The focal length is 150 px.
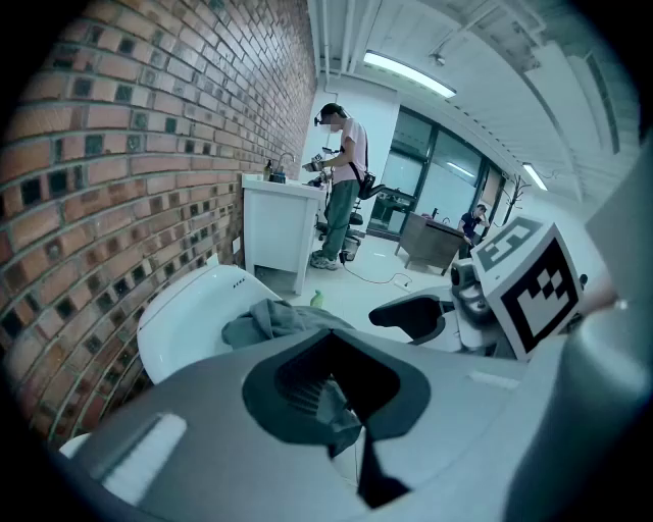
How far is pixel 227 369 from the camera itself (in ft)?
0.177

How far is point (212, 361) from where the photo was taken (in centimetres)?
5.7

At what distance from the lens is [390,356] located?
6.7 centimetres

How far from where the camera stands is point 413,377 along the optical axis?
0.164ft

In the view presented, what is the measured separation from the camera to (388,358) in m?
0.066

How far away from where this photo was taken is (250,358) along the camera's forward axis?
0.212 feet
